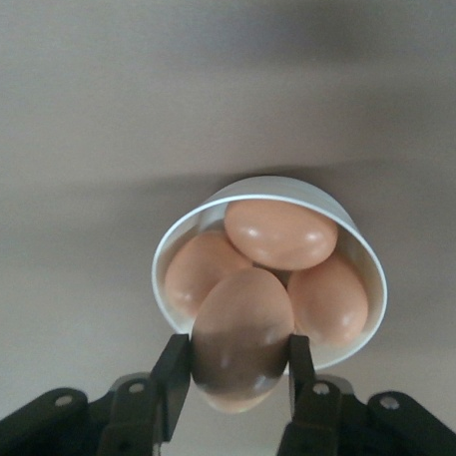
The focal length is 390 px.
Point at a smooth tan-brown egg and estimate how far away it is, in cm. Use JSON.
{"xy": [327, 293], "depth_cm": 19.3}
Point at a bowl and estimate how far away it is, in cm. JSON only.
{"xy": [260, 186], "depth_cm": 18.9}
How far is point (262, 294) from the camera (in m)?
0.153
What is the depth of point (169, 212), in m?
0.233
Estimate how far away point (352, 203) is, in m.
0.215
